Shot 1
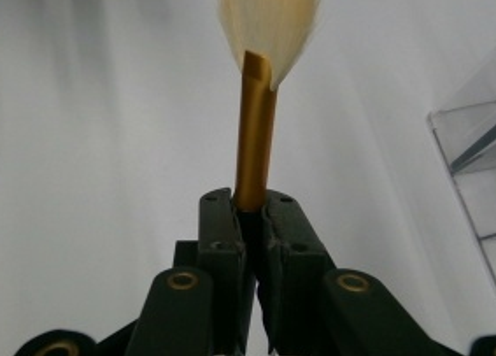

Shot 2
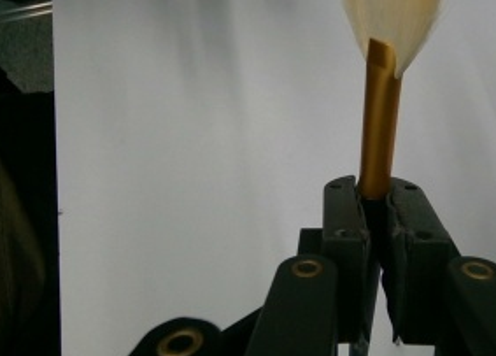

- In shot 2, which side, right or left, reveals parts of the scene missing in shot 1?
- left
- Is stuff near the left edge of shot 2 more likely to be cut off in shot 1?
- yes
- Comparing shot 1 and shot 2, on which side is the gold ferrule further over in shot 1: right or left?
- left
